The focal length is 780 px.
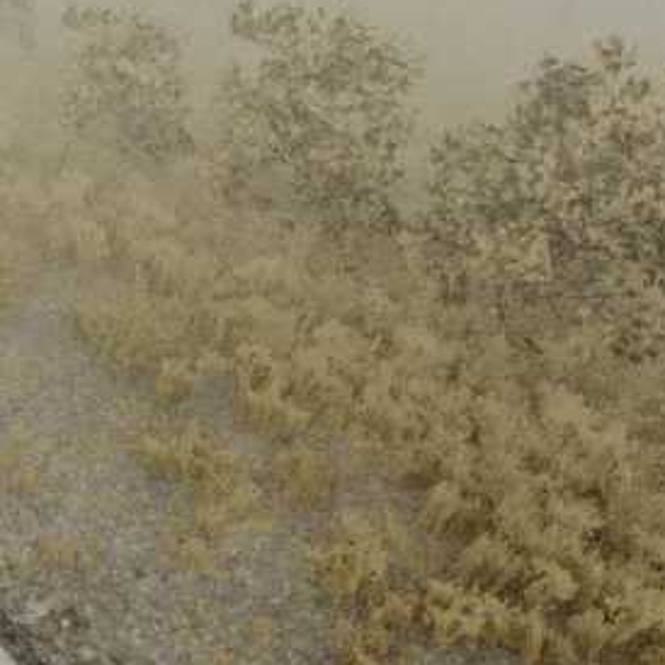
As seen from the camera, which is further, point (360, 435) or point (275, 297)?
point (275, 297)

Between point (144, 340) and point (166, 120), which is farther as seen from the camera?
point (166, 120)

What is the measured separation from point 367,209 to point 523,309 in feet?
7.12

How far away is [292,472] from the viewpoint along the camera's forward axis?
263 inches

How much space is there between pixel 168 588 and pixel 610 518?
150 inches

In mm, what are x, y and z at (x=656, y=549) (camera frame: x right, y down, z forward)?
(2560, 1805, 6849)

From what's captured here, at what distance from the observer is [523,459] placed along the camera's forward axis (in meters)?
7.87

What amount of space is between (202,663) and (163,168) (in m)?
7.73

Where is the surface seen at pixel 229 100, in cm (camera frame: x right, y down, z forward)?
(-132, -278, 948)

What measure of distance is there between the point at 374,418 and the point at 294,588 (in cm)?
236

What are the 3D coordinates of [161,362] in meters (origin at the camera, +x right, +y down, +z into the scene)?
(-1.72, 0.31, 7.46)

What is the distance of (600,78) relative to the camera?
838 cm

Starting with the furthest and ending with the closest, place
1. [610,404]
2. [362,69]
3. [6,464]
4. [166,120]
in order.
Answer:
1. [166,120]
2. [362,69]
3. [610,404]
4. [6,464]

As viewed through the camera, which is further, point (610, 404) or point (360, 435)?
point (610, 404)

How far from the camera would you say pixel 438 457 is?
725 centimetres

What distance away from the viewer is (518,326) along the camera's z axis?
9.75 metres

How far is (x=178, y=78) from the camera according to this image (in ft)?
36.6

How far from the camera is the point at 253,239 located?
9.10 m

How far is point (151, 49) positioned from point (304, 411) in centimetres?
625

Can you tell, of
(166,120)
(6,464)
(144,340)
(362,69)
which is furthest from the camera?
(166,120)

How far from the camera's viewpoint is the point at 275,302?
8866 millimetres

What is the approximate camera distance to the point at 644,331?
8891 millimetres

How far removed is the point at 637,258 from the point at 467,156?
2.10 m
